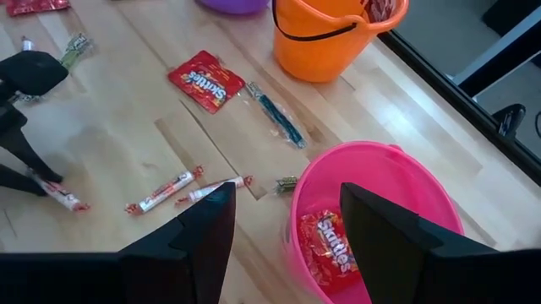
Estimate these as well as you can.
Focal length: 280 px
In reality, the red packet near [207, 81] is 82 mm wide.
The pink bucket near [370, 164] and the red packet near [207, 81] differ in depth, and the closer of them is the pink bucket.
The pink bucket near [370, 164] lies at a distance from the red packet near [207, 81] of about 240 mm.
